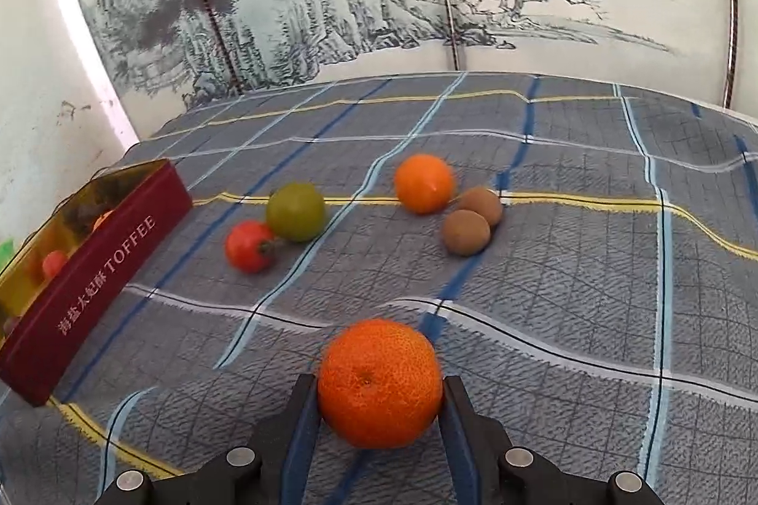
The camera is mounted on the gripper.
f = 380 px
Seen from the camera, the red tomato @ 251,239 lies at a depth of 20.8 cm.
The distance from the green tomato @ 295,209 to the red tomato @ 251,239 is 3.2 cm.
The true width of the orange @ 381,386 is 3.7 cm.
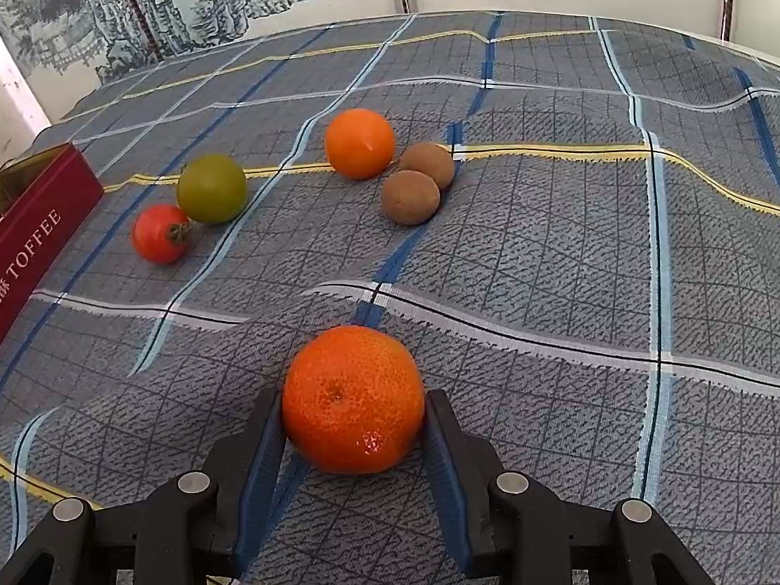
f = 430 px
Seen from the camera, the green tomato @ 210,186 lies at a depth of 20.2 cm.
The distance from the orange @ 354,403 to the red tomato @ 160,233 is 14.3 cm.
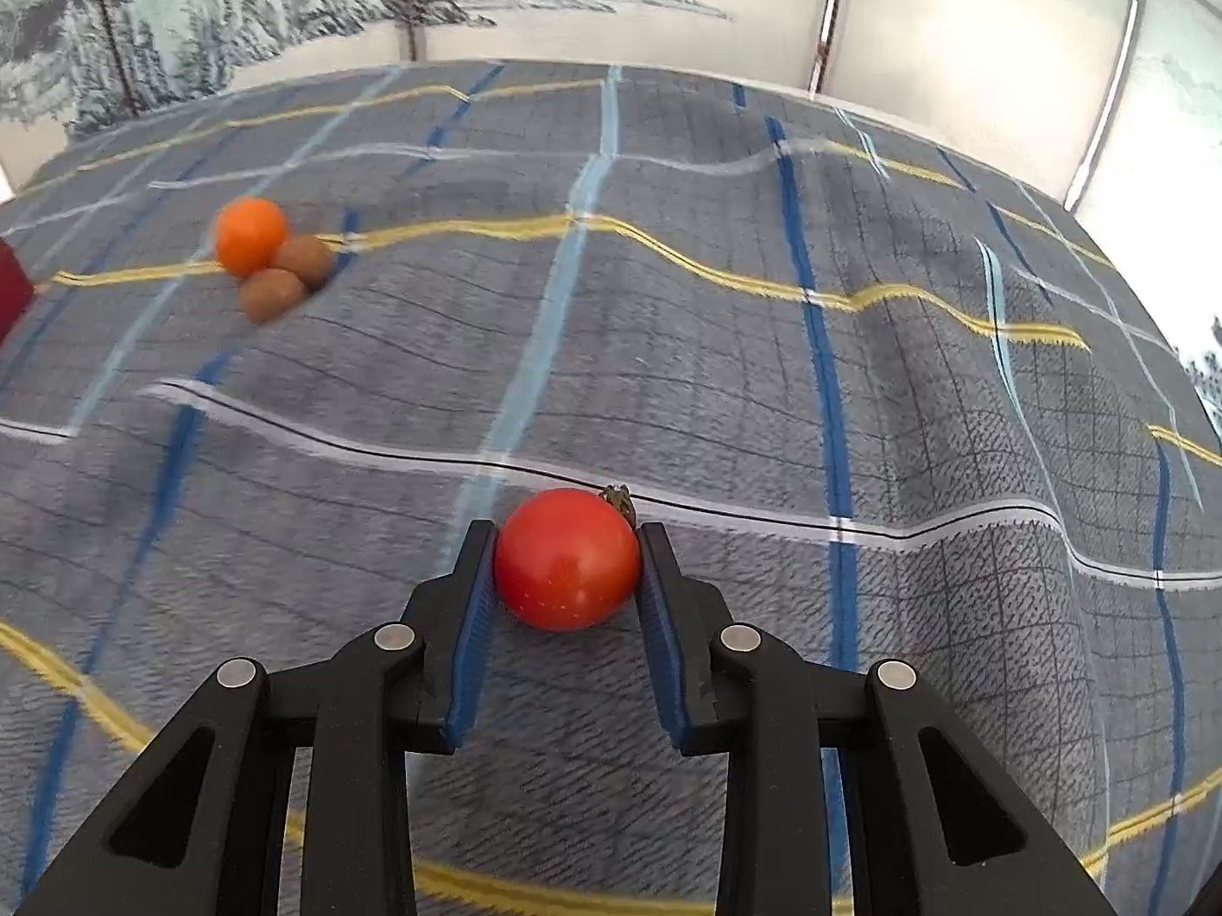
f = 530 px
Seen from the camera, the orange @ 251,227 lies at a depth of 19.2 cm.
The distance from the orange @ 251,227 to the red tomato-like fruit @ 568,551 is 19.3 cm.
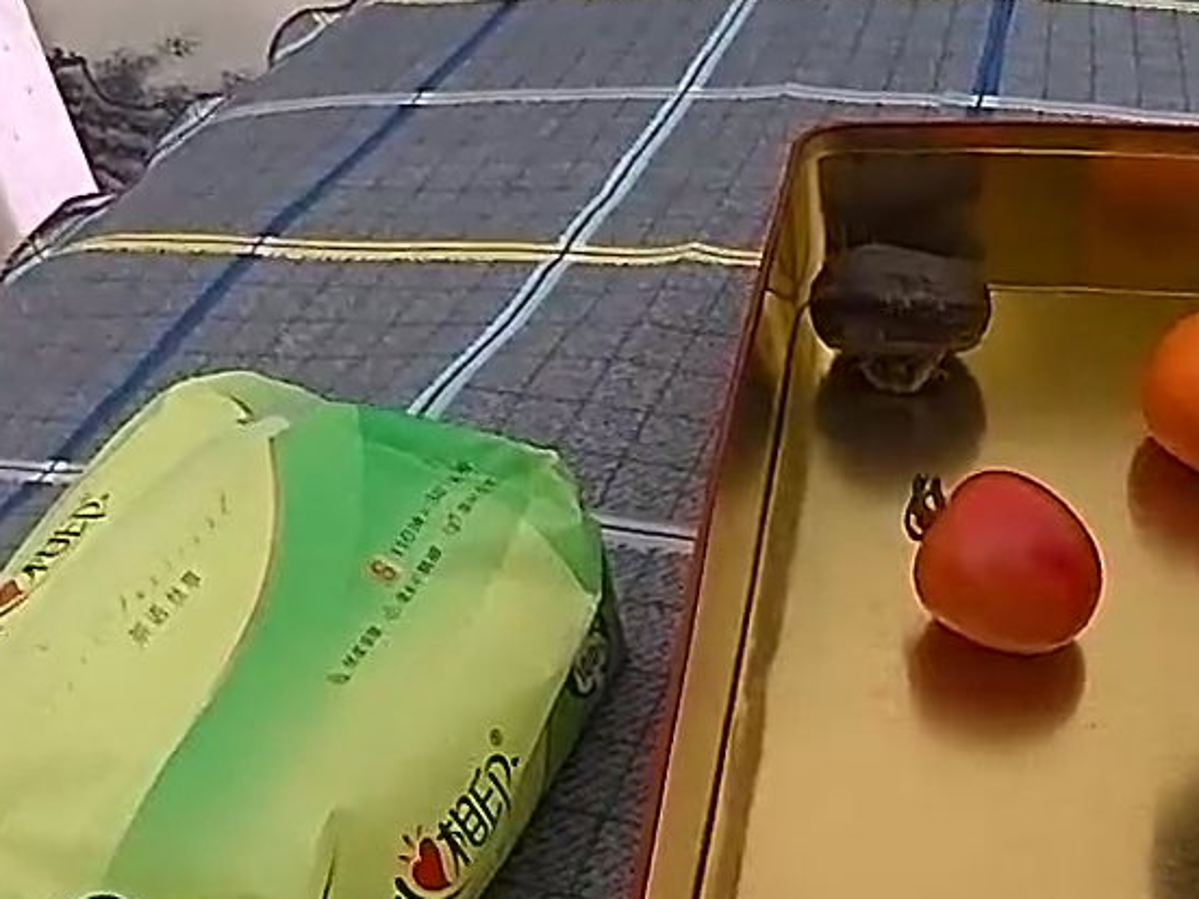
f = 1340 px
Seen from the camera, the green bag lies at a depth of 19.0 cm.
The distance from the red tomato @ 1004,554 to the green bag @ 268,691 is 12.6 cm.
